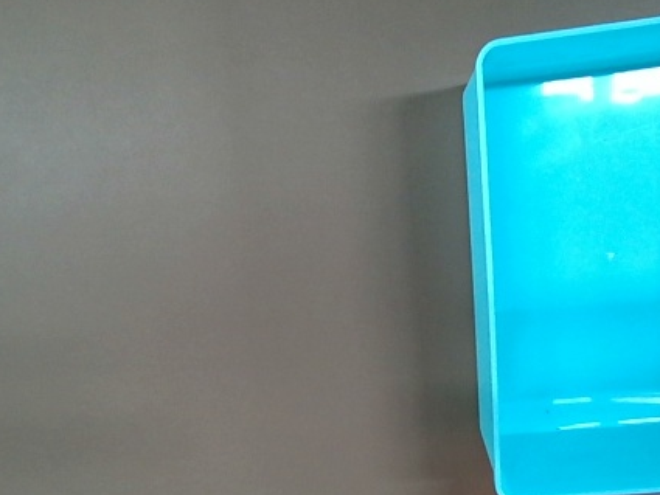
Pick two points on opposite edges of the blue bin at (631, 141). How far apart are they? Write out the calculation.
Physical span: about 31.6 cm
Edges: (626, 23), (650, 492)
Span in pixels = sqrt((650 - 626)^2 + (492 - 23)^2) = 470 px
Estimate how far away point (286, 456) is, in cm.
54.8
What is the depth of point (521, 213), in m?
0.489
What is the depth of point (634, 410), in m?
0.519
